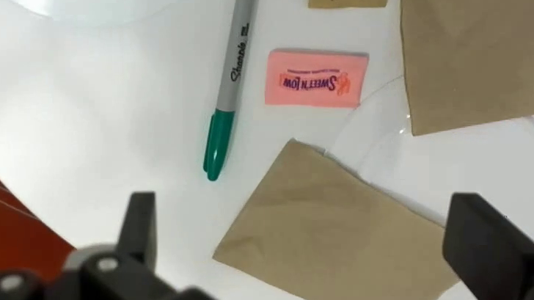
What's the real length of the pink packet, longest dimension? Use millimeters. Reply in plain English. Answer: Judging from the image, the pink packet is about 63 mm long.
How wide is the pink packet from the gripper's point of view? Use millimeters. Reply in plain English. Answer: The physical width of the pink packet comes out to 36 mm.
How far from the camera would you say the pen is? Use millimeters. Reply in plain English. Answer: The estimated depth of the pen from the camera is 336 mm.
